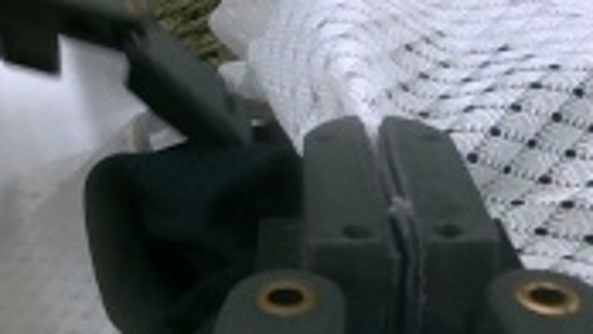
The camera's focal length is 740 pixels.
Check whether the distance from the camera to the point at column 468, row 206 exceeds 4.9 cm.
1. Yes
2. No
1

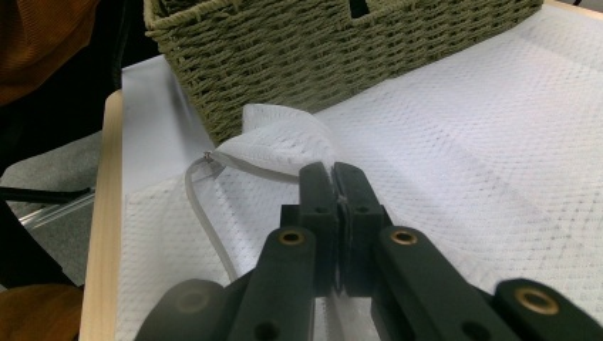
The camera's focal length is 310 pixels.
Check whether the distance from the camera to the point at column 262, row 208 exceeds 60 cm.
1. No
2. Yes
1

